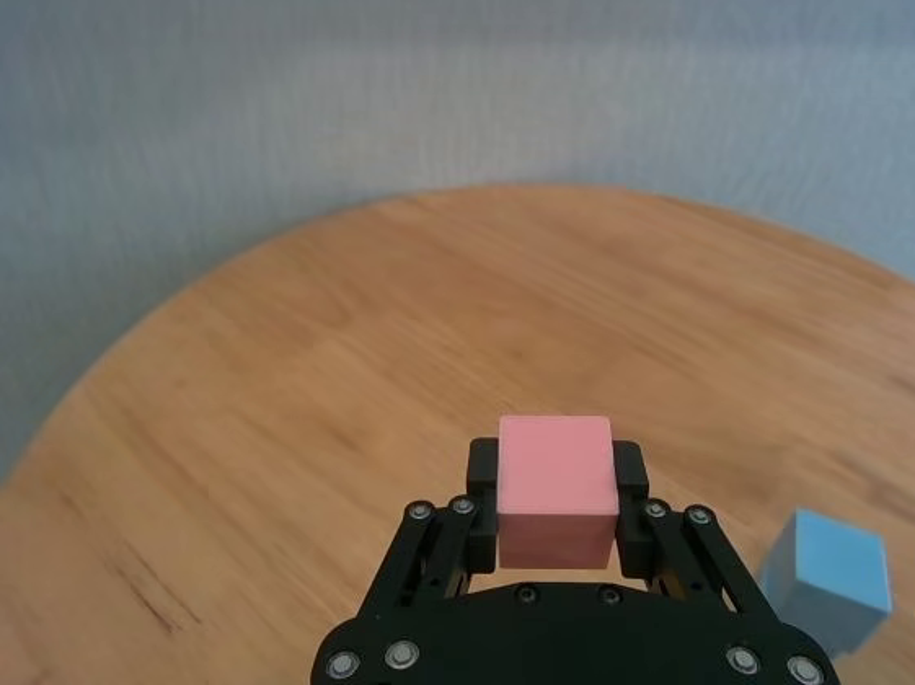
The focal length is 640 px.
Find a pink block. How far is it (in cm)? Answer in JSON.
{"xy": [556, 473], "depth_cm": 16.3}
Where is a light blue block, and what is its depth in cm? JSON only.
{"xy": [824, 571], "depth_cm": 21.2}
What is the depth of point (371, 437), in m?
0.315
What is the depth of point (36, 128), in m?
0.394
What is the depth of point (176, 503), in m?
0.274
